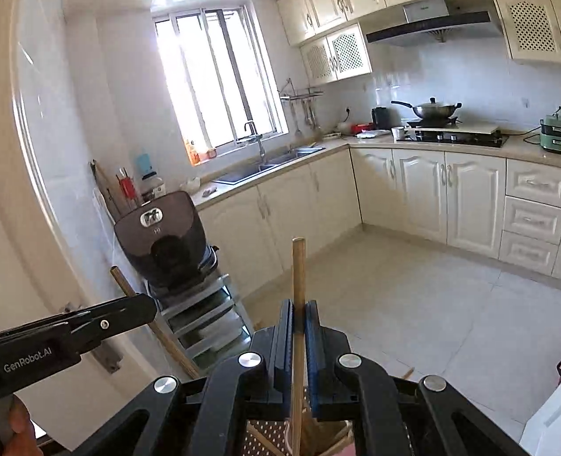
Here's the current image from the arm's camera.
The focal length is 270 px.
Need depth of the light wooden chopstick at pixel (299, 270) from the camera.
111 millimetres
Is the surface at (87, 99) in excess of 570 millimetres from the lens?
yep
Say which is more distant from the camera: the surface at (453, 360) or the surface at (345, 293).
the surface at (345, 293)
